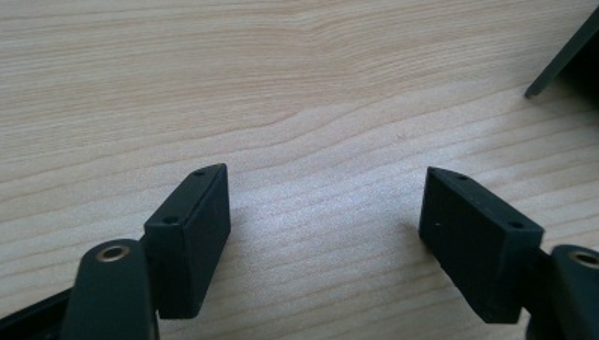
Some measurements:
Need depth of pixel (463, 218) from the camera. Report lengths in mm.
Around 74 millimeters.

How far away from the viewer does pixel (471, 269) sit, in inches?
2.8 inches.

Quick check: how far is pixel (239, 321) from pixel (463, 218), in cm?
Roughly 6.8 centimeters in a straight line.

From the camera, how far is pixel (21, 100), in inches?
5.3 inches or so.

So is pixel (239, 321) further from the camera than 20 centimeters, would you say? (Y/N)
N

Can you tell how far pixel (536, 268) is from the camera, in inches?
I'd say 2.5 inches.

